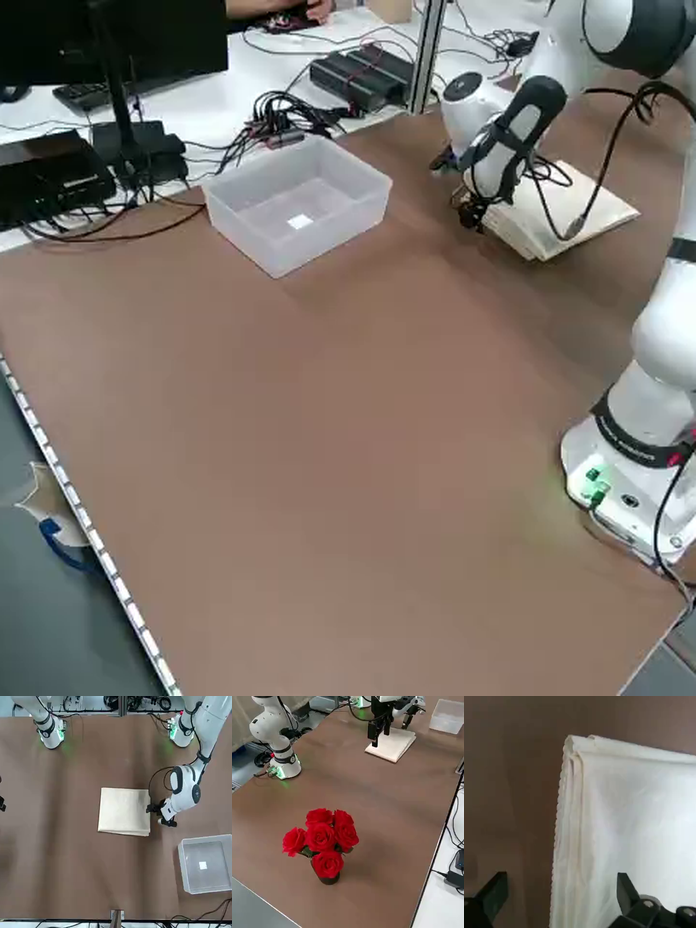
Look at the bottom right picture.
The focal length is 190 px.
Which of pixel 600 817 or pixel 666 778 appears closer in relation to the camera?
pixel 600 817

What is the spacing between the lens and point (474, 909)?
8.8 centimetres

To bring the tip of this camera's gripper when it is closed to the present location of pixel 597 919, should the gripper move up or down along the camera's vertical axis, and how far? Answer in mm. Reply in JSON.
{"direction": "down", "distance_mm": 56}

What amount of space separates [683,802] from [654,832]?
2.14 inches

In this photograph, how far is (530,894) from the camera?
0.553 feet

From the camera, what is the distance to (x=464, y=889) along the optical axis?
0.140 m

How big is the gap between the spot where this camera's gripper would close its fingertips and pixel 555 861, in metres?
0.020

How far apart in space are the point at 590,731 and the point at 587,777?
42 millimetres

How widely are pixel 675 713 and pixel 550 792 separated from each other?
0.544 feet

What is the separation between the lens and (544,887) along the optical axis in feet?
0.572

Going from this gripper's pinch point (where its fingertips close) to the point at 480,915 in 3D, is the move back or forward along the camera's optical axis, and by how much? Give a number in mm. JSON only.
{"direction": "back", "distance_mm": 75}

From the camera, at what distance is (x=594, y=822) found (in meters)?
0.169

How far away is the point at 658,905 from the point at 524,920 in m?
0.130

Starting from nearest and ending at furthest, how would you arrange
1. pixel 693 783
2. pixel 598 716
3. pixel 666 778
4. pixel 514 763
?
pixel 514 763
pixel 598 716
pixel 666 778
pixel 693 783

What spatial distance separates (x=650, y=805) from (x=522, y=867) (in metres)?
0.145

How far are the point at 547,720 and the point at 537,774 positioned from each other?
43 mm

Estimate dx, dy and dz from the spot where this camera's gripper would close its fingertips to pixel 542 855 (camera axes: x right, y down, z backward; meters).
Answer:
(-0.020, -0.014, -0.012)

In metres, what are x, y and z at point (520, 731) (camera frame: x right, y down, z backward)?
(-0.044, -0.059, -0.137)

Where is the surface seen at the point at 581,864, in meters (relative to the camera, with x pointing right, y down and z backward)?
(0.001, 0.047, -0.169)

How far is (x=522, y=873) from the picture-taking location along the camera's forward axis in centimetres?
16.0

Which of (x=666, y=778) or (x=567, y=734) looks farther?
(x=666, y=778)

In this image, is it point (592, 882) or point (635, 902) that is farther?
point (592, 882)

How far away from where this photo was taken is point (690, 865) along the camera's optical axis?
27.1cm

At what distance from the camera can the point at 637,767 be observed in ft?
0.609

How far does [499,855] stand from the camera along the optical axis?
14.7cm

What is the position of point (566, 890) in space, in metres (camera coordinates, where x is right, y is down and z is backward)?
(-0.012, 0.071, -0.170)

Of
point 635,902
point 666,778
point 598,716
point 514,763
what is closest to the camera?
point 635,902
